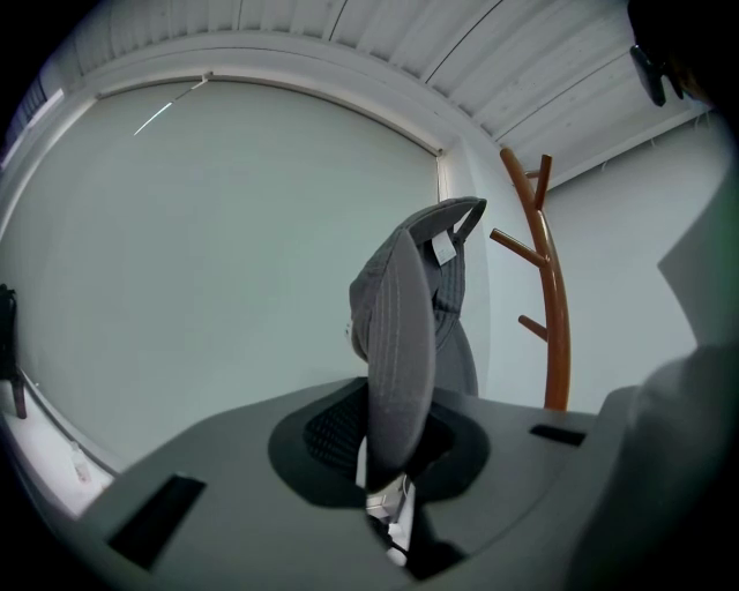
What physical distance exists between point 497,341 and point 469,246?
15.35 inches

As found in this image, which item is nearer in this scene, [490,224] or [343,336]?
[343,336]

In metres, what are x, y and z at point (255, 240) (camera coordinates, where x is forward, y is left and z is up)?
(0.472, 0.361, 0.172)

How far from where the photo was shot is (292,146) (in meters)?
0.56

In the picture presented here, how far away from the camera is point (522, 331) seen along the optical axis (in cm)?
62.7

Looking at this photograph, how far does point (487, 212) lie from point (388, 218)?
1.535 feet

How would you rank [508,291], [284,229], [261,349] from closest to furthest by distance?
[261,349] < [284,229] < [508,291]

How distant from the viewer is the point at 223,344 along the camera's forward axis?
0.39 metres

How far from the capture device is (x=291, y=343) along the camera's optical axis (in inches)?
18.82

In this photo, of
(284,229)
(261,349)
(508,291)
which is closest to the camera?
(261,349)

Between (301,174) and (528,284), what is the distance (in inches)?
47.32

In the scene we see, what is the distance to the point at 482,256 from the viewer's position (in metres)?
0.59

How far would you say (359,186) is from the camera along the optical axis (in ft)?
2.20

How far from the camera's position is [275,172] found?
0.52 meters

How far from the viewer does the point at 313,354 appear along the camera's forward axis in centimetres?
49.9

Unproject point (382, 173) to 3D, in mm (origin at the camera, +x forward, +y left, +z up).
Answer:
(742, -55, 592)

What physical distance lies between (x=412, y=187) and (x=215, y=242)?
89.4 centimetres

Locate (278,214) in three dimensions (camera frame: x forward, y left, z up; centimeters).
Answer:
(51.4, 31.1, 27.4)

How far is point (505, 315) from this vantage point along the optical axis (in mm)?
564

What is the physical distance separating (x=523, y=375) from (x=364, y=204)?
1.03 m

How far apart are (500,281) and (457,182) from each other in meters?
0.59

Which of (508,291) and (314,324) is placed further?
(508,291)
